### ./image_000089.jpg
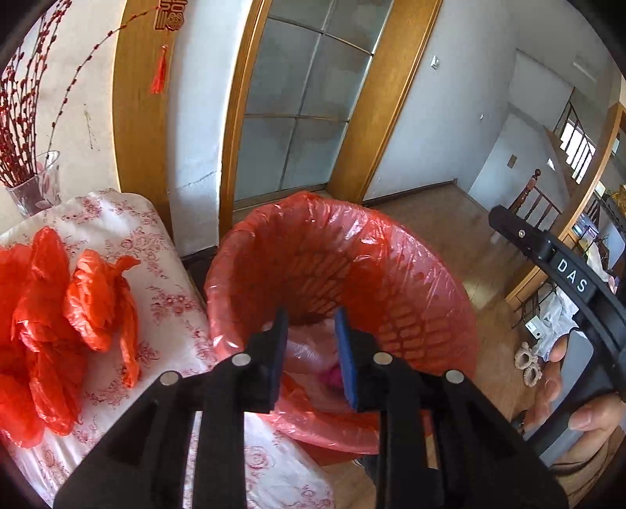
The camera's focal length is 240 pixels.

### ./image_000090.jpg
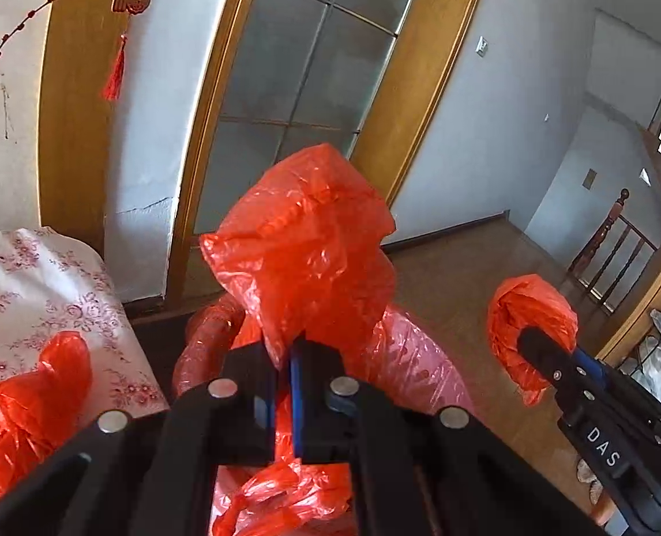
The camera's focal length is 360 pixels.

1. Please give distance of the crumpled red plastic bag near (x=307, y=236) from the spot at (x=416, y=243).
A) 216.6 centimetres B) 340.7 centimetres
A
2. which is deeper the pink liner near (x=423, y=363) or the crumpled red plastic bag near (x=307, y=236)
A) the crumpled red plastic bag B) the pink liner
B
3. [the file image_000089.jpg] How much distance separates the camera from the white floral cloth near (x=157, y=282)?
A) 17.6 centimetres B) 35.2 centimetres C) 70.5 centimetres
A
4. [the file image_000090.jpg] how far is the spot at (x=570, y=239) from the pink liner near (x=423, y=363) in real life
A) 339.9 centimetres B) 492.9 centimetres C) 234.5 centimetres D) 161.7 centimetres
B
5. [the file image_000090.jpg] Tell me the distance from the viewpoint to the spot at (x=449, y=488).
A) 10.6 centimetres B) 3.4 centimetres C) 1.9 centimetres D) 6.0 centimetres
D
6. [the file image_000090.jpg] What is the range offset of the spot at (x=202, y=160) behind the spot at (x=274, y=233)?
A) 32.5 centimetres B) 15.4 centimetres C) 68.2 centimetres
C
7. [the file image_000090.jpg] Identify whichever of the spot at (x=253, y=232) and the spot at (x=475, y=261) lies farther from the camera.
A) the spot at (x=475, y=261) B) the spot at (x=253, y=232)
A
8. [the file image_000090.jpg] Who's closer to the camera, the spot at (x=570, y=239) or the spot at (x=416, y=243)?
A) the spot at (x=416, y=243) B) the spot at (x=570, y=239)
A
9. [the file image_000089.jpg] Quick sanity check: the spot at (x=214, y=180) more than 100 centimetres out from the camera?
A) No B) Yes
A
